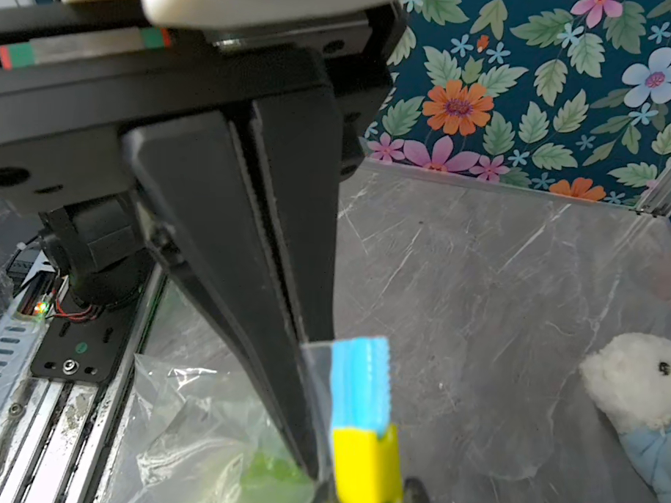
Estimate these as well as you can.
Quick sanity check: pixel x=350, y=430 more than 21 cm out from the camera? (Y/N) N
Work out how far pixel x=128, y=128 is from the camera's viewpoint. Use centimeters. 10.6
distance from camera to pixel x=202, y=204 in centimeters? 10.9
Could you estimate how far pixel x=256, y=332 is from the camera in centimeters? 11.8
What depth would a depth sensor at the camera report for pixel x=598, y=192 in centimeters? 82.1
does pixel x=58, y=147 exceed 7.4 cm in distance from the camera
(Y/N) Y
In the actual world, pixel x=109, y=339 is how far from pixel x=350, y=430 in centimeters? 48.7
the depth at pixel x=109, y=339 in centimeters? 51.1
